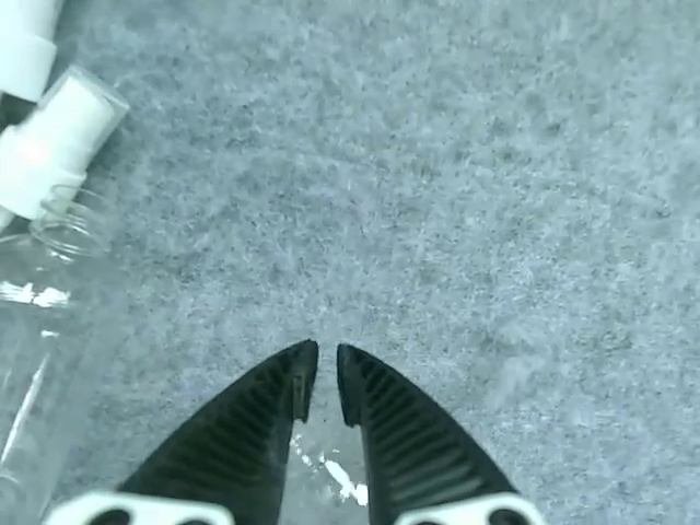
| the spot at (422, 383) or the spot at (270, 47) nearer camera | the spot at (270, 47) |
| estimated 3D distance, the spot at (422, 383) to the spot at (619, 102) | 11.4 centimeters |
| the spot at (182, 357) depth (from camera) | 16.6 centimeters |
